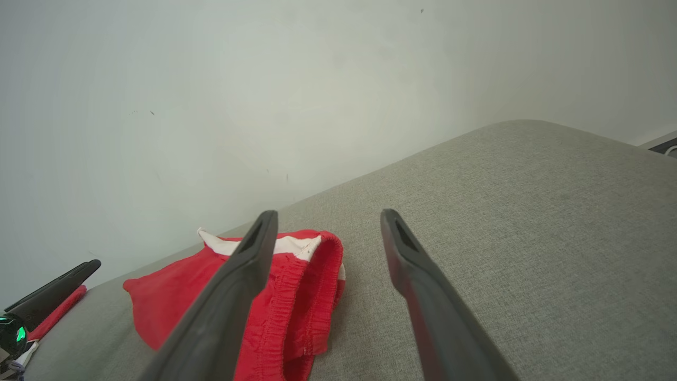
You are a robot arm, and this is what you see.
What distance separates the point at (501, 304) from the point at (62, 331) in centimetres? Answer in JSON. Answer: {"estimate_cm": 59.3}
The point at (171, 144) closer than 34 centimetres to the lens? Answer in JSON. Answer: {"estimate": false}
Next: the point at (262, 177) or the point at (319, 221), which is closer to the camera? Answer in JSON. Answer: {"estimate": "point at (319, 221)"}
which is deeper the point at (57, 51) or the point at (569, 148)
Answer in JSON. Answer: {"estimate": "point at (57, 51)"}
